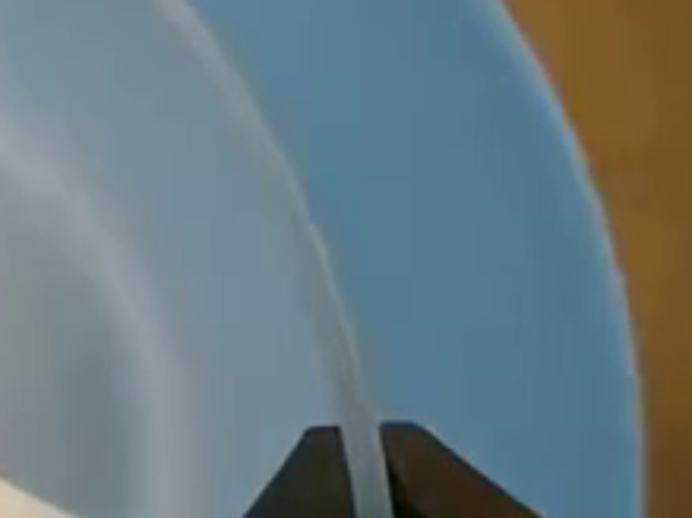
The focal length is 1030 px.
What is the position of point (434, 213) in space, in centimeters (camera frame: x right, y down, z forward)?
(1.3, -0.7, 15.4)

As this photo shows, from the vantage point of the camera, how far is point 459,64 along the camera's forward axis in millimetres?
151

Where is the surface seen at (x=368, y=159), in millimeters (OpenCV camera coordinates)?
(3, -15, 157)

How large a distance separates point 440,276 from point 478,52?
33 millimetres

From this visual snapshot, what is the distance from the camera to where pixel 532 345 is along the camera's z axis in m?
0.149

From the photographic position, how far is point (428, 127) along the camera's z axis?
0.503 ft

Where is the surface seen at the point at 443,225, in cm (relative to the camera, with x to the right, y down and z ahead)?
(1.4, -0.5, 15.4)

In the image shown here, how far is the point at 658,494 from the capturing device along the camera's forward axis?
0.536 feet

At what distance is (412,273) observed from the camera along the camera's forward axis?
0.156m

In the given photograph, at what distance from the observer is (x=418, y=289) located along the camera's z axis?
0.156m

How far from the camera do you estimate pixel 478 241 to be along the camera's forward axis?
0.152 m

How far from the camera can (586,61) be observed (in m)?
0.170

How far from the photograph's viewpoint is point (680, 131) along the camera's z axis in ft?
0.551
